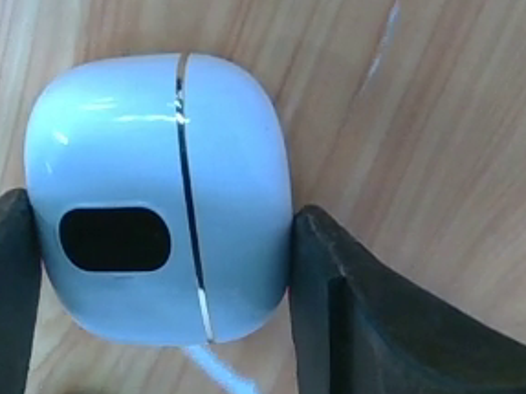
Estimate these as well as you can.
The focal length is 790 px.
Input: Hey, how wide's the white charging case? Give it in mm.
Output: 42
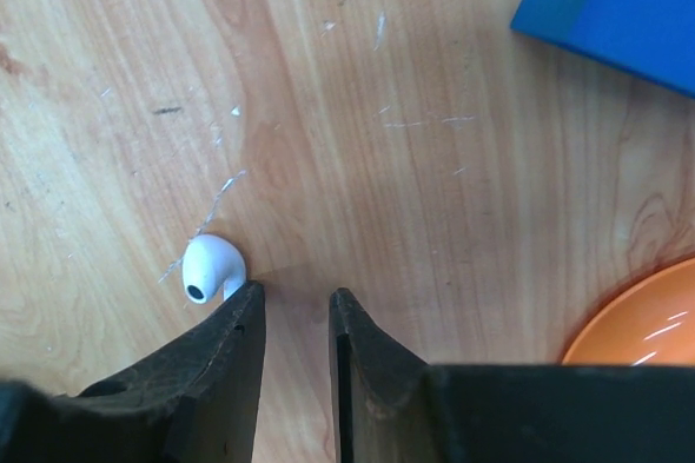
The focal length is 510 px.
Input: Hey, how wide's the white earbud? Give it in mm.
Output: 18
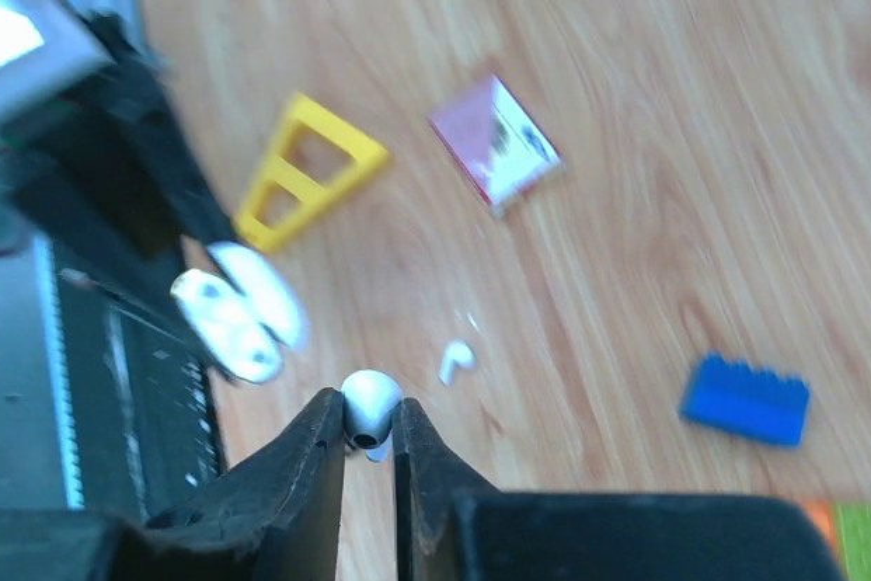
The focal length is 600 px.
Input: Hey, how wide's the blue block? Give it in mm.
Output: 43
